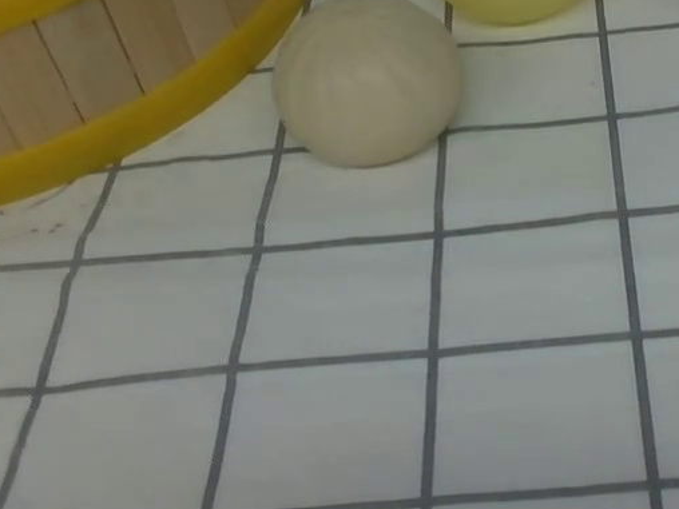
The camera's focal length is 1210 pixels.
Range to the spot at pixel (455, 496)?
approximately 256 millimeters
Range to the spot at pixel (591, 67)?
approximately 347 millimeters
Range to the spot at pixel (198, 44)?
approximately 363 millimeters
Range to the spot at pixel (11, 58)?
approximately 334 millimeters
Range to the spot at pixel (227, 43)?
approximately 372 millimeters
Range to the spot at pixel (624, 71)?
approximately 343 millimeters
